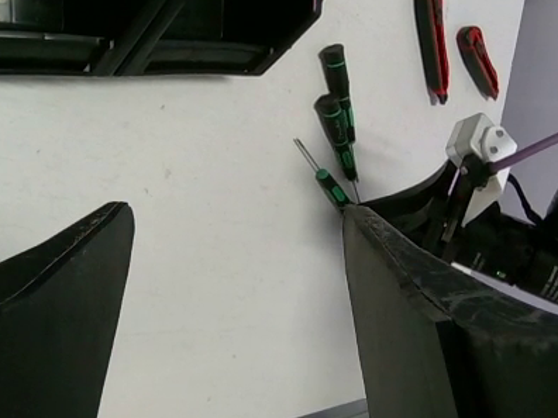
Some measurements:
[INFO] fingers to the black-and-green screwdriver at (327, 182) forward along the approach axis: 22.3 centimeters.
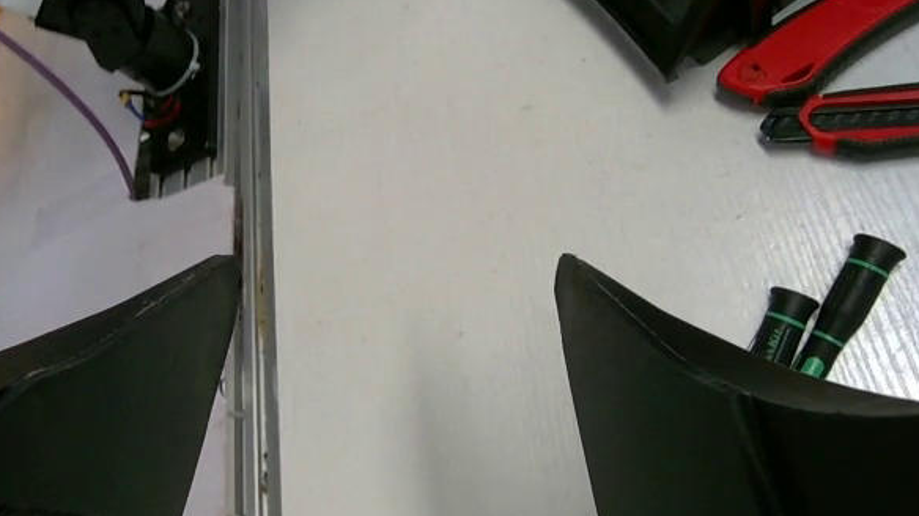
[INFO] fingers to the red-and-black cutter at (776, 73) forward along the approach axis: 15.9 centimeters.
